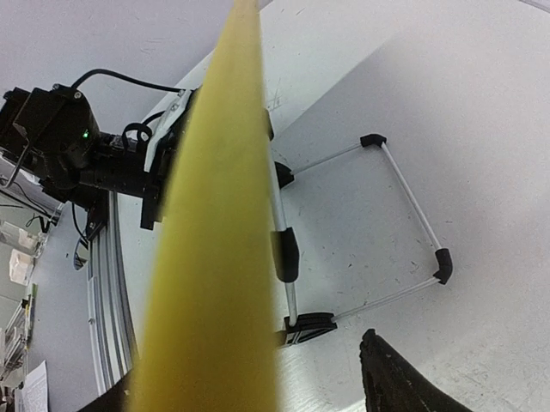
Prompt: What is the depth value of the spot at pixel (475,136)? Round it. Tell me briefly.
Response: The range from the camera to the spot at pixel (475,136) is 0.21 m.

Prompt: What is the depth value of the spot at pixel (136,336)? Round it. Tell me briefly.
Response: The range from the camera to the spot at pixel (136,336) is 0.35 m.

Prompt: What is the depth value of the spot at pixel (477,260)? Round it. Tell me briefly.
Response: The range from the camera to the spot at pixel (477,260) is 0.18 m.

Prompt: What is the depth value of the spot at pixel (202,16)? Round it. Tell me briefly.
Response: The range from the camera to the spot at pixel (202,16) is 0.58 m.

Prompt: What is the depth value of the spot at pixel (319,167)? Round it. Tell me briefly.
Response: The range from the camera to the spot at pixel (319,167) is 0.30 m.

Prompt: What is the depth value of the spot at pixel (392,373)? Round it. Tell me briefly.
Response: The range from the camera to the spot at pixel (392,373) is 0.07 m.

